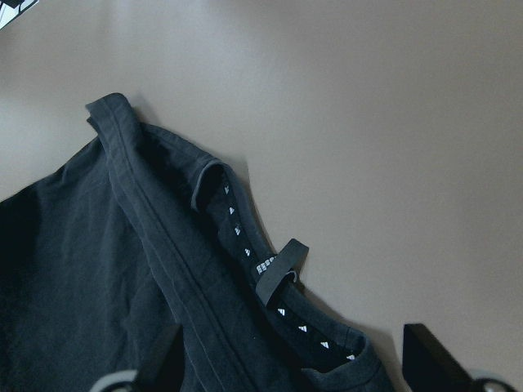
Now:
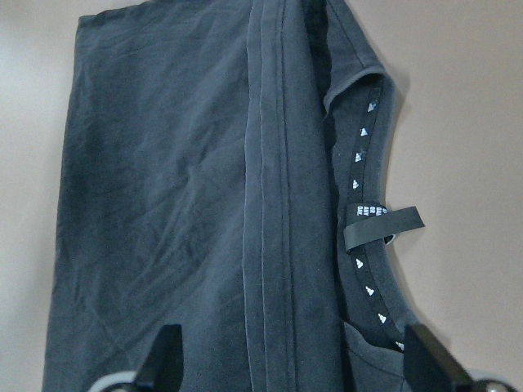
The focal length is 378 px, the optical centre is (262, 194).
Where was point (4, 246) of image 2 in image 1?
out of view
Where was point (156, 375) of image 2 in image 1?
on the gripper
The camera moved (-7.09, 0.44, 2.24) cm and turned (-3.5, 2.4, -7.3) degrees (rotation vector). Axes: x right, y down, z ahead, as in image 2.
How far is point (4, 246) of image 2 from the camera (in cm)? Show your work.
Same point in image 1: out of view, so can't triangulate
Estimated depth ≈ 47.9 cm
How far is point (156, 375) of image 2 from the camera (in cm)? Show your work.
Same point in image 1: it moves with the camera, so can't triangulate
Estimated depth ≈ 10.9 cm
